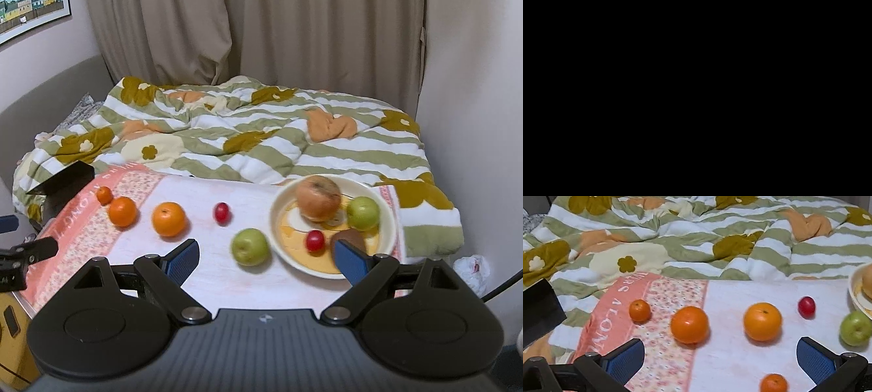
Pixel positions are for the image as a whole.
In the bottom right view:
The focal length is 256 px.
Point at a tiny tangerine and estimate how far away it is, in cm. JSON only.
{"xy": [640, 311], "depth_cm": 40.3}
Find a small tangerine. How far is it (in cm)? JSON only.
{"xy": [773, 388], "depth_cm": 28.7}
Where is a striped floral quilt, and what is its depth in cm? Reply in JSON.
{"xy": [721, 237], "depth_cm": 97.0}
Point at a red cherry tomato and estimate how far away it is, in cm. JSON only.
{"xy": [806, 307], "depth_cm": 40.1}
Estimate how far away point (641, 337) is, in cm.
38.8
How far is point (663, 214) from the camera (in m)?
1.077
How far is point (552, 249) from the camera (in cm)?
88.2
